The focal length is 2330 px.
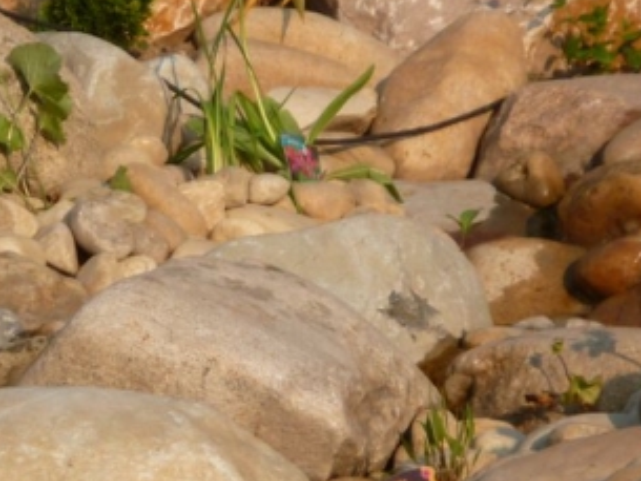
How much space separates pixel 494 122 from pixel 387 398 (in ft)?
10.2

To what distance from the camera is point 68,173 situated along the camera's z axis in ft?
27.8

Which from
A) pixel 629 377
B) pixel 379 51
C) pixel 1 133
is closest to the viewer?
pixel 629 377

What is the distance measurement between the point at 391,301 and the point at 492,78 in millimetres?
2438

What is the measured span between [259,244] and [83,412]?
7.45 ft

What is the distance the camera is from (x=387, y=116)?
31.0 ft

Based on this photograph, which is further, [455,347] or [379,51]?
[379,51]

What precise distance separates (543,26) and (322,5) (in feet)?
3.30

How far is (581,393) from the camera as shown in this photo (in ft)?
21.4

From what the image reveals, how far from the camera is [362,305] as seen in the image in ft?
23.8

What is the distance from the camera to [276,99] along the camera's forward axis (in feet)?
30.5

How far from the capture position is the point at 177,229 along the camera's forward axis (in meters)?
7.91

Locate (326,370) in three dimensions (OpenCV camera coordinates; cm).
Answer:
(2, 34, 612)

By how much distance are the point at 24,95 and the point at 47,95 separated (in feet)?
0.41

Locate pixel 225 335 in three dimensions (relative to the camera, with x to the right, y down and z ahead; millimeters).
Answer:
(-243, 244, 5986)

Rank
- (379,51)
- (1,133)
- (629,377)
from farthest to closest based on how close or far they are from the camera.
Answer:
1. (379,51)
2. (1,133)
3. (629,377)

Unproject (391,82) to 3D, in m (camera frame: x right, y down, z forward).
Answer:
(0.29, -0.65, 9.63)

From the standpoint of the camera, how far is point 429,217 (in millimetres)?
8699

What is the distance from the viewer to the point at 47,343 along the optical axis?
630 cm

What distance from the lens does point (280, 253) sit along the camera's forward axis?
7.31m

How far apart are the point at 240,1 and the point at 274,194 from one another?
1332 millimetres

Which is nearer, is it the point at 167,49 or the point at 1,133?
the point at 1,133
